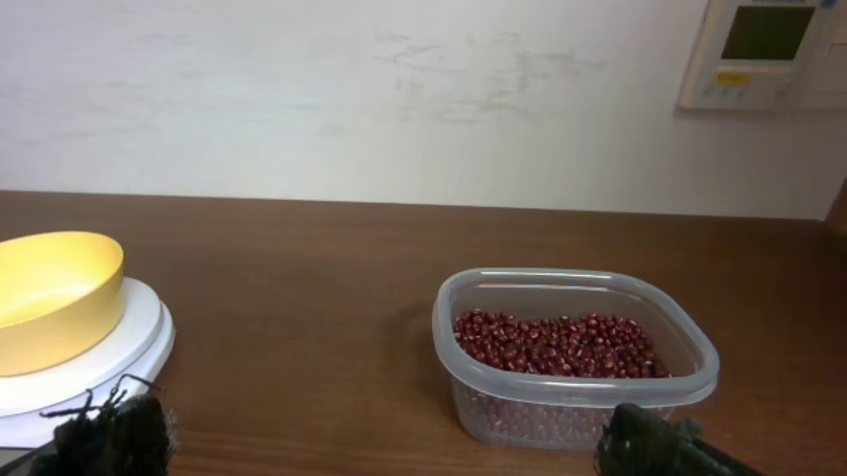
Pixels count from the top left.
**Question:** If a crop mistakenly cut the pale yellow bowl seen at (30, 289) out of the photo, which half was removed, right or left?
**Answer:** left

**Question:** If a hand at the photo's centre retreats from the pale yellow bowl seen at (30, 289), does it go right or left?
**Answer:** right

